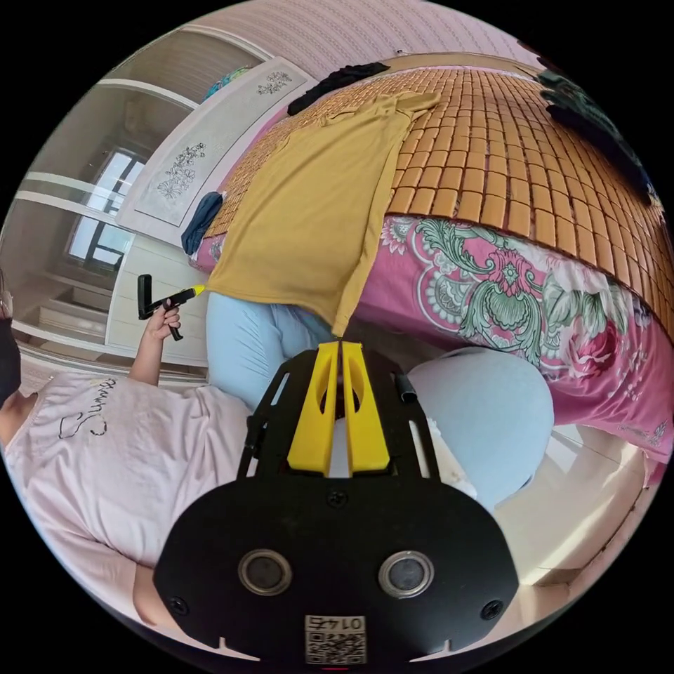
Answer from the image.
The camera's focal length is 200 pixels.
[request] What distance separates pixel (x=295, y=177) from the camera? (in centimetres) Reply in plain English.
[reply] I'd say 30.5 centimetres.
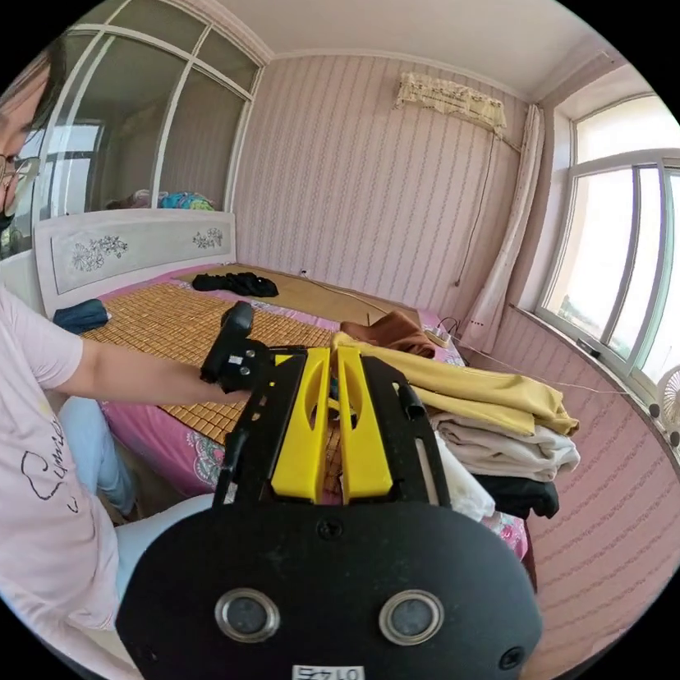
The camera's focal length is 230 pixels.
[request] What distance separates pixel (x=144, y=342) from the camera? (in centimetres) Reply in plain English.
[reply] I'd say 70.8 centimetres.
